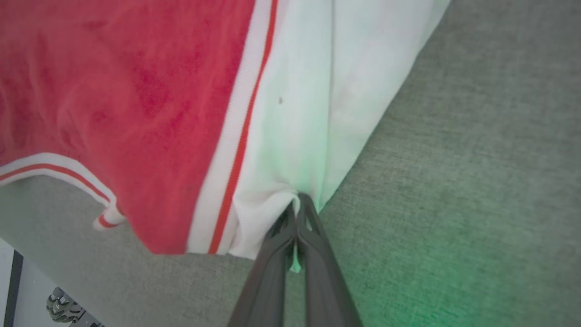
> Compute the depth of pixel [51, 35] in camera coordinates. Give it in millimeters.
120 mm
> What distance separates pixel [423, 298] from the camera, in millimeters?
76 mm
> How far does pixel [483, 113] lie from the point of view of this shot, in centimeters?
6.6 cm
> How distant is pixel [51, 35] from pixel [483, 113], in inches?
8.3 in
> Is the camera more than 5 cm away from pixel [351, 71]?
Yes
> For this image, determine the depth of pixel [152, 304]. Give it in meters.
0.121 m
